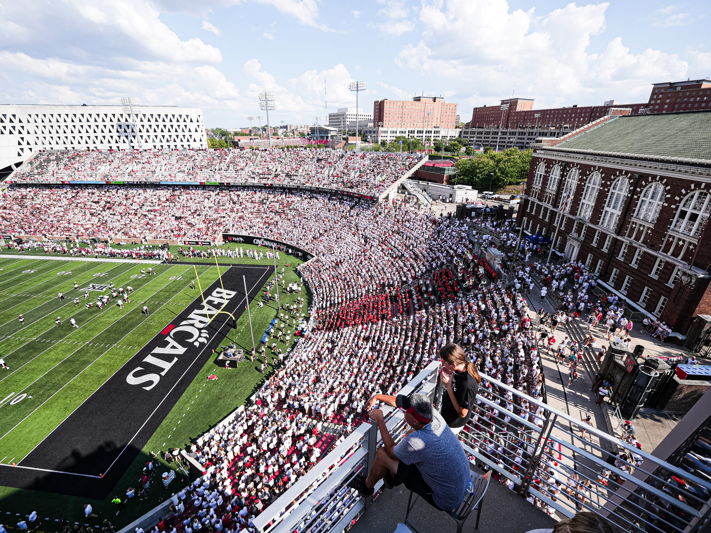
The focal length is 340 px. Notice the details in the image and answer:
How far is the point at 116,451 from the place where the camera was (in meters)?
16.5

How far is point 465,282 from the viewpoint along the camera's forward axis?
26039mm

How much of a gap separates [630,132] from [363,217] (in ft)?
88.3

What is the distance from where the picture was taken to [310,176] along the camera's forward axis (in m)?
56.7

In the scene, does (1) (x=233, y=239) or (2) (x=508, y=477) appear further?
(1) (x=233, y=239)

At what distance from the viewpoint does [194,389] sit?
20.6 m

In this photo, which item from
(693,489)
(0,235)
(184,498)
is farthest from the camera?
(0,235)

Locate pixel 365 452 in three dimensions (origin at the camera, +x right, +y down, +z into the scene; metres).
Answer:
(0.10, 1.95, 3.51)

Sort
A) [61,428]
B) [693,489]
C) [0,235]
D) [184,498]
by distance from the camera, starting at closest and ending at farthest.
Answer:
[693,489]
[184,498]
[61,428]
[0,235]

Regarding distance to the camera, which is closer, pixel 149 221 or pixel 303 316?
pixel 303 316

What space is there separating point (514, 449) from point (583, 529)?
982cm

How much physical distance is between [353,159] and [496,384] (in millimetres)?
56571

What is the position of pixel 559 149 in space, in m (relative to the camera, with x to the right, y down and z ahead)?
(19.56, -11.18, 33.25)

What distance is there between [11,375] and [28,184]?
58.2m

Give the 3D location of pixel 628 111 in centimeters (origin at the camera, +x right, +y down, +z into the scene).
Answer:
(3104, -1764, 3986)

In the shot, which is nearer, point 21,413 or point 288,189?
point 21,413

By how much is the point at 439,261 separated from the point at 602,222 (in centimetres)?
1302

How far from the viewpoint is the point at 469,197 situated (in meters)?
52.1

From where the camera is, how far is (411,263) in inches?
1216

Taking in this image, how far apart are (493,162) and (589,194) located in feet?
118

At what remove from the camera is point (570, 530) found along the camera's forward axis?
7.33ft

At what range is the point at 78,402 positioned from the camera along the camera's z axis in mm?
19560

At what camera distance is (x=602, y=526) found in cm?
214
